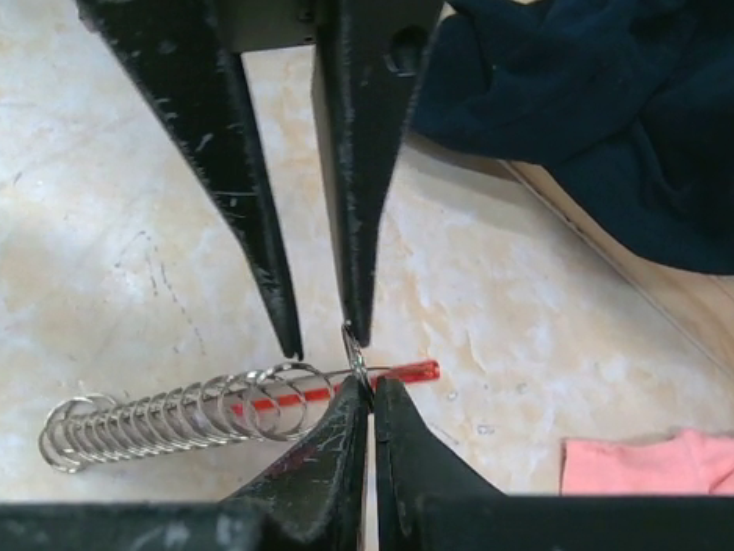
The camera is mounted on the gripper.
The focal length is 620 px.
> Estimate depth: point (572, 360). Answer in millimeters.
About 366 mm
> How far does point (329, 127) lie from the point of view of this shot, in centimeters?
About 12.5 cm
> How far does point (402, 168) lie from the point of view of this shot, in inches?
About 15.1 in
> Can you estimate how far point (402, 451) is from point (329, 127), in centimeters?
About 6.6 cm
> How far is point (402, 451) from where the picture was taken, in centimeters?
About 9.5 cm
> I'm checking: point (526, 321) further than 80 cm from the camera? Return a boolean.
False
